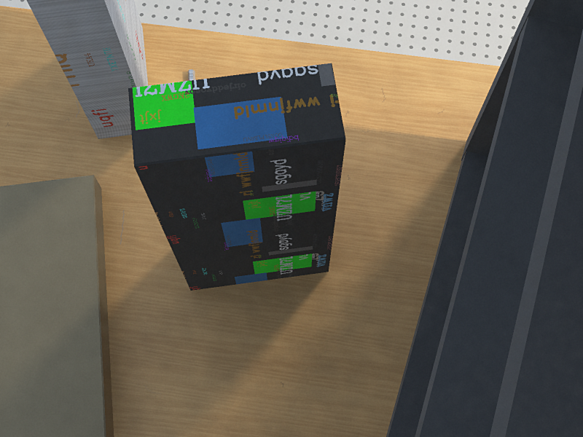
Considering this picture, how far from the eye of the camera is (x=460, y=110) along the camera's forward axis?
1.813 feet

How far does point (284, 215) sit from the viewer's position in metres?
0.40

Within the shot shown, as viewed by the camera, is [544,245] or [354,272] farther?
[354,272]

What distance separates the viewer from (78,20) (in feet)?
1.38

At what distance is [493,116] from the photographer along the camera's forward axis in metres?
0.48

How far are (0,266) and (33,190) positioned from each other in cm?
5.4

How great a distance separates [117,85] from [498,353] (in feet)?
0.94

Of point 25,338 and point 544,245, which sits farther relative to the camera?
point 25,338

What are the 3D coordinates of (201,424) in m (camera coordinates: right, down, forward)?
(-0.055, 0.125, 0.476)

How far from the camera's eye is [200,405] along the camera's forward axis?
18.90 inches

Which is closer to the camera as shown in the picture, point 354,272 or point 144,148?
point 144,148

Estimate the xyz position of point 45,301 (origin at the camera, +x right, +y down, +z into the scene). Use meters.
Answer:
(-0.150, 0.051, 0.481)

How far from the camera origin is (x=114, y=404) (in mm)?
481

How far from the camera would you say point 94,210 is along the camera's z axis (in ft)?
1.65

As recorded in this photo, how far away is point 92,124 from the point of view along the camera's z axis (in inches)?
20.69

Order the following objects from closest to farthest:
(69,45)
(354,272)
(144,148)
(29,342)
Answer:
(144,148) → (69,45) → (29,342) → (354,272)

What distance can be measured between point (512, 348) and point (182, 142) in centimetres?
18.6

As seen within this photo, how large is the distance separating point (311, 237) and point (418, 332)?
9.7cm

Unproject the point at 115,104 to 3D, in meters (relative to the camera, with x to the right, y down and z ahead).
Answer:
(-0.113, -0.073, 0.506)

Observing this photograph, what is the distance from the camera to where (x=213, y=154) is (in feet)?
1.08

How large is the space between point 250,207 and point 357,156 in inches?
6.68

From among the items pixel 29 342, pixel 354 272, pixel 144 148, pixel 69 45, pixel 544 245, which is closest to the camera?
pixel 544 245

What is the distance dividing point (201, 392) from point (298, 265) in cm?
9.8
